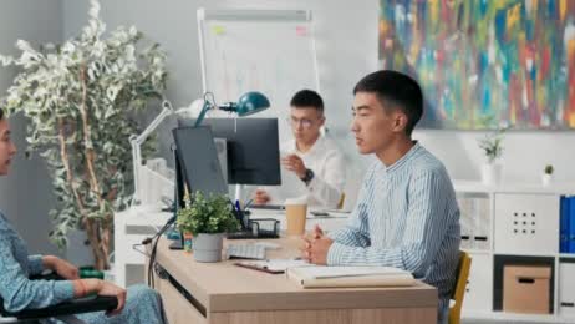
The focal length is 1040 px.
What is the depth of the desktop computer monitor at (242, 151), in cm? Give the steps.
Edges: (176, 147), (279, 147)
True span ≈ 39.0 cm
Apparent span = 279 - 176 = 103 px
Distance from the camera = focal length · true span / apparent span = 1040 · 39.0 / 103 = 393.8 cm
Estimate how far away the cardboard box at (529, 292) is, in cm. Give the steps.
Edges: (502, 289), (551, 289)
True span ≈ 26.6 cm
Apparent span = 551 - 502 = 49 px
Distance from the camera = focal length · true span / apparent span = 1040 · 26.6 / 49 = 564.6 cm
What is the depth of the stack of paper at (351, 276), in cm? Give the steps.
Edges: (288, 276), (413, 276)
True span ≈ 30.3 cm
Apparent span = 413 - 288 = 125 px
Distance from the camera = focal length · true span / apparent span = 1040 · 30.3 / 125 = 252.1 cm
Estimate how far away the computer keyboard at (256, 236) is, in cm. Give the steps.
Edges: (227, 235), (279, 234)
True span ≈ 17.7 cm
Apparent span = √((279 - 227)² + (235 - 234)²) = 52 px
Distance from the camera = focal length · true span / apparent span = 1040 · 17.7 / 52 = 354.0 cm
